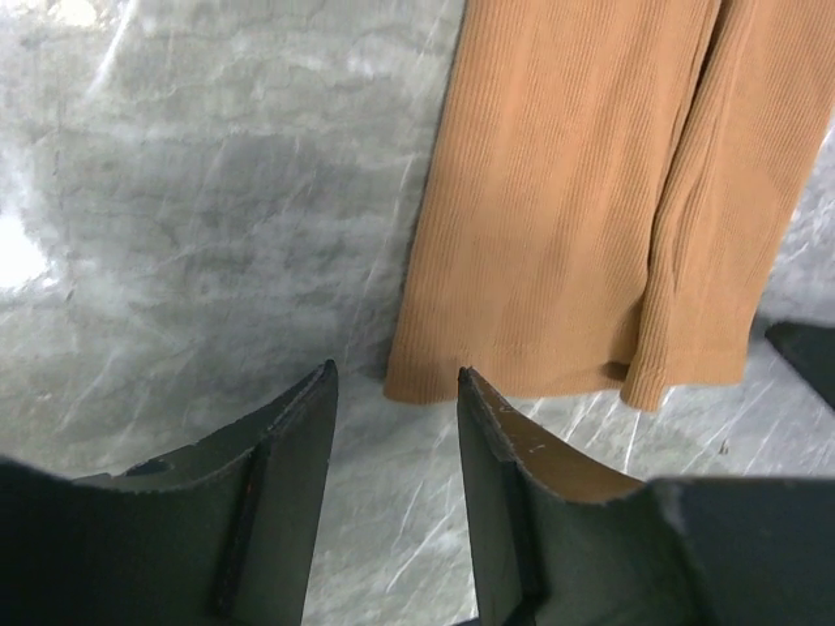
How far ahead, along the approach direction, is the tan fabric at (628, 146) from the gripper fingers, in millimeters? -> 77 millimeters.
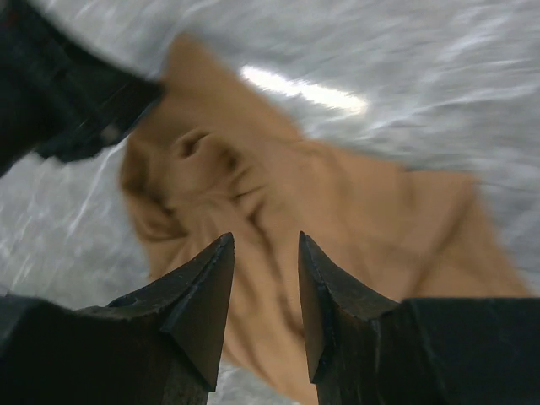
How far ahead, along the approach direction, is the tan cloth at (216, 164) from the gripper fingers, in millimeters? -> 94 millimeters.
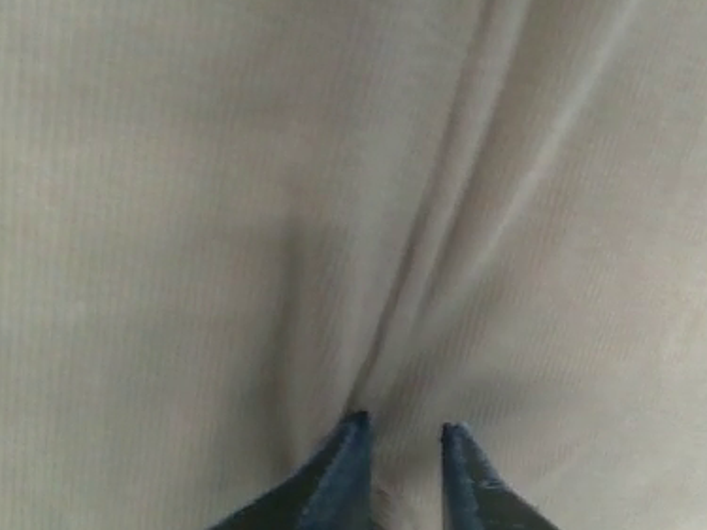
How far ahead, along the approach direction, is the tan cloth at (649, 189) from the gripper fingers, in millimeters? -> 43 millimeters.
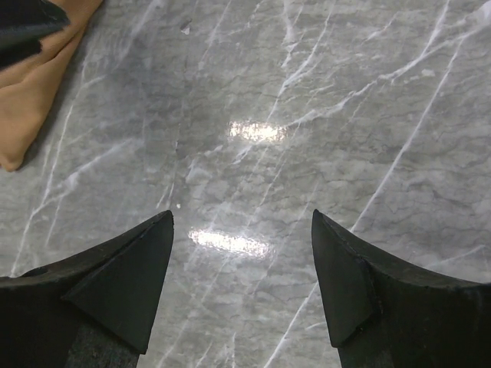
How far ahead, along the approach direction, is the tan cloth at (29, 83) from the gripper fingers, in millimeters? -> 166 millimeters.
